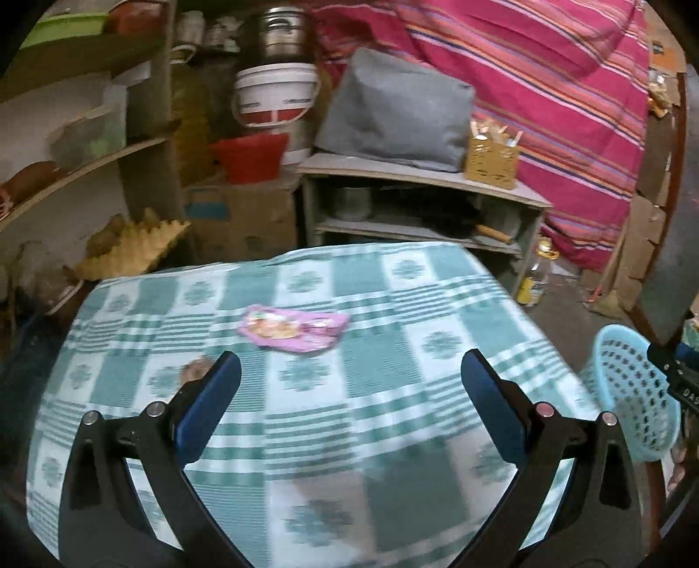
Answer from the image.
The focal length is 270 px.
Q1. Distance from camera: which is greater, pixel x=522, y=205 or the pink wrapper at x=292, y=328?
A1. pixel x=522, y=205

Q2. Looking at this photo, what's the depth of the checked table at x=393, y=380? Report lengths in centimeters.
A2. 25.7 cm

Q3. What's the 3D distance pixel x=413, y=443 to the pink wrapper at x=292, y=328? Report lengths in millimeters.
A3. 175 mm

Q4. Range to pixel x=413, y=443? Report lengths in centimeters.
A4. 20.0 cm

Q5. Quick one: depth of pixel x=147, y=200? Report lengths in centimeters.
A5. 63.0 cm

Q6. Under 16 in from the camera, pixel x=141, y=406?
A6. yes

